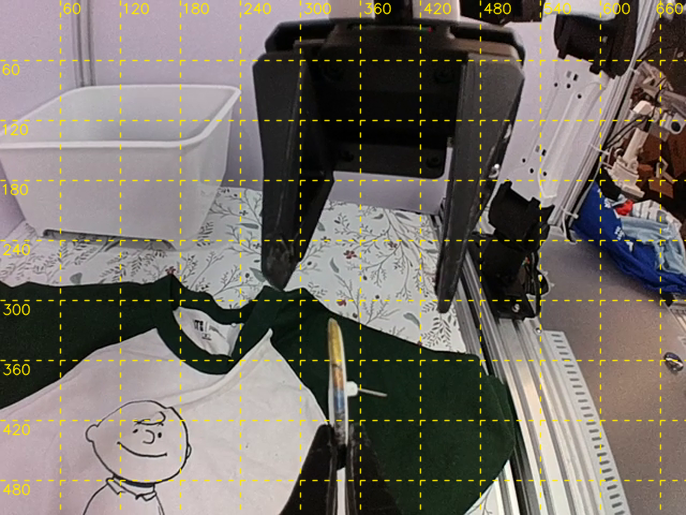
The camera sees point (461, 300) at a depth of 48.5 cm.
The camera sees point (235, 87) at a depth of 56.0 cm.
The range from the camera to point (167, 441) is 27.0 cm.
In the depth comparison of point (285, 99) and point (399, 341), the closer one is point (285, 99).
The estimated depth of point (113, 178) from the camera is 37.8 cm.
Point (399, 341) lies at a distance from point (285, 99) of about 34.4 cm.
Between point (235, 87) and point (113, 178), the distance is 28.0 cm.
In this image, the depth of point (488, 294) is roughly 49.3 cm.
